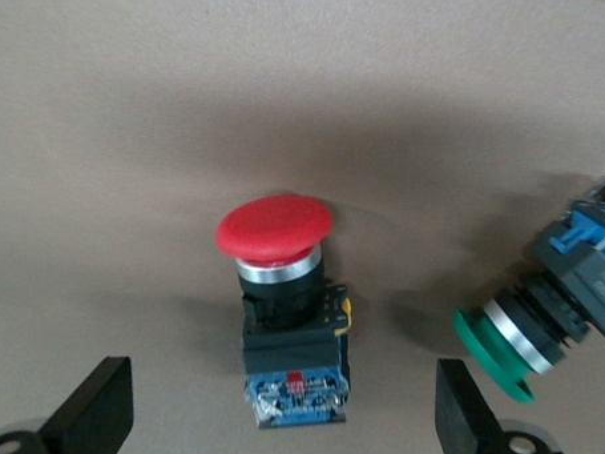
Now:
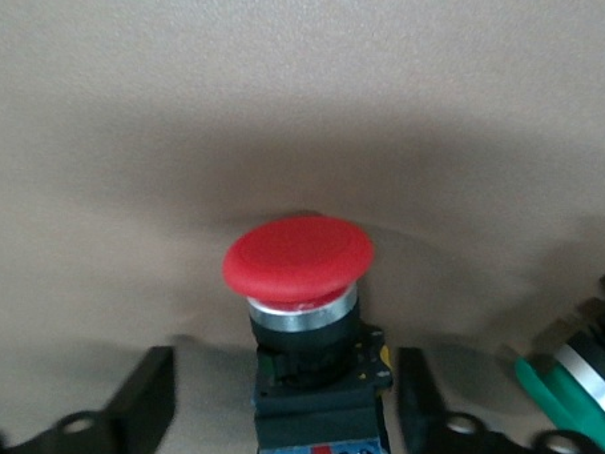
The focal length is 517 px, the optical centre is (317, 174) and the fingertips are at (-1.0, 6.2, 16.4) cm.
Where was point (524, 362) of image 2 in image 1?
[458, 312]
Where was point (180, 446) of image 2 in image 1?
[188, 379]
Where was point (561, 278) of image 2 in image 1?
[493, 246]
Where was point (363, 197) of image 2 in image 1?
[330, 179]
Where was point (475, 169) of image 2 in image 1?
[421, 157]
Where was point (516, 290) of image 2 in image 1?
[455, 255]
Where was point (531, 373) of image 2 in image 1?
[462, 321]
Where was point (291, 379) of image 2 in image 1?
[269, 320]
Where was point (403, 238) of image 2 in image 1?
[362, 213]
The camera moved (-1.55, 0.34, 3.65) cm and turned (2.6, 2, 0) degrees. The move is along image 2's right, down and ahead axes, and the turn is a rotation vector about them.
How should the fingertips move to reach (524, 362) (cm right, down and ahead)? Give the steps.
Match in image 1: (458, 312)
Lens distortion: small
Corrected for the turn = (458, 312) rotated by (-2.6, -2, 0) degrees = (441, 336)
Disparity in x = 441 - 524 = -83 px
Pixels from centre = 441 - 317 = 124 px
Depth = (focal length * move right - pixels from centre * move ahead) / disparity = (517 * (-1.55) - 124 * 3.65) / (-83) = (-801.35 - 452.6) / (-83) = -1253.95 / (-83) = 15.1 cm
Right of the camera = (x - centre x) * depth / focal length = (524 - 317) * 15.1 / 517 = 6.0 cm
Down from the camera = (y - centre y) * depth / focal length = (362 - 174) * 15.1 / 517 = 5.5 cm
From the fingertips = (right, down, depth) - fingertips = (6.0, 5.5, 15.1) - (-1.0, 6.2, 16.4) = (7.0, -0.7, -1.3) cm
Between the fingers? no
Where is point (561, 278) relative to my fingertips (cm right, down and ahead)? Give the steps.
Match in image 1: (493, 246)
Lens distortion: small
Corrected for the turn = (493, 246) rotated by (-2.6, -2, 0) degrees = (474, 269)
Disparity in x = 474 - 561 = -87 px
Pixels from centre = 474 - 317 = 157 px
Depth = (focal length * move right - pixels from centre * move ahead) / disparity = (517 * (-1.55) - 157 * 3.65) / (-87) = (-801.35 - 573.05) / (-87) = -1374.4 / (-87) = 15.8 cm
Right of the camera = (x - centre x) * depth / focal length = (561 - 317) * 15.8 / 517 = 7.5 cm
Down from the camera = (y - centre y) * depth / focal length = (278 - 174) * 15.8 / 517 = 3.2 cm
From the fingertips = (right, down, depth) - fingertips = (7.5, 3.2, 15.8) - (-1.0, 6.2, 16.4) = (8.5, -3.0, -0.6) cm
Between the fingers? no
